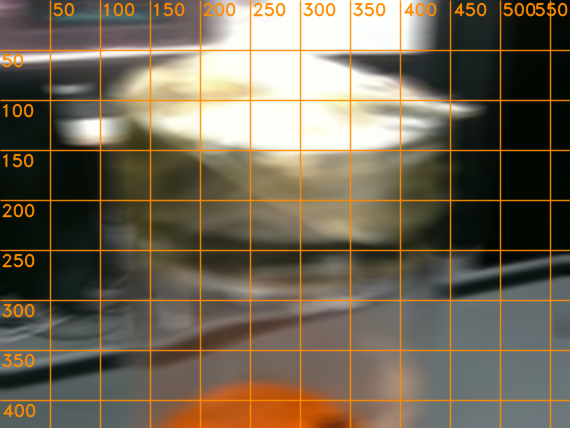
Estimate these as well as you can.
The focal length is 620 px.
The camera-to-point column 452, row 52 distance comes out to 2.43 m.
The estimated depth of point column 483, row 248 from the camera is 1.52 m.
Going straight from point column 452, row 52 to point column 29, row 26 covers 1.56 m.
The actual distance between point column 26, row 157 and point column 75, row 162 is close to 0.16 m.
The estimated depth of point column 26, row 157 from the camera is 1.98 m.
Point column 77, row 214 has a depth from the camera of 2.09 m.
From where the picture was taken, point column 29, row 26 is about 1.68 m away.
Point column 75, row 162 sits 2.04 m from the camera.
